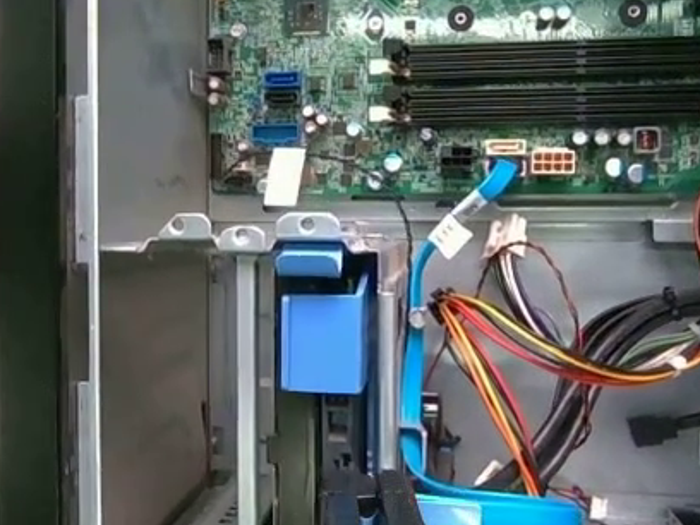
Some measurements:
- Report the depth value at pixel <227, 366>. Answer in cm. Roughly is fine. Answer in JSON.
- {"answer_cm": 35}
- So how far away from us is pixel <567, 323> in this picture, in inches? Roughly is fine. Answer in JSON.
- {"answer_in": 13}
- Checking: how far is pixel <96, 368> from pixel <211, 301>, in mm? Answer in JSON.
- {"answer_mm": 165}
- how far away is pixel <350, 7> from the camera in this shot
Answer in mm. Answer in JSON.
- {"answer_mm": 316}
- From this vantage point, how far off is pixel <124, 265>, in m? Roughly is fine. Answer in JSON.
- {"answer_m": 0.25}
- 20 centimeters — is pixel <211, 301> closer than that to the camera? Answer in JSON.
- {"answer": false}
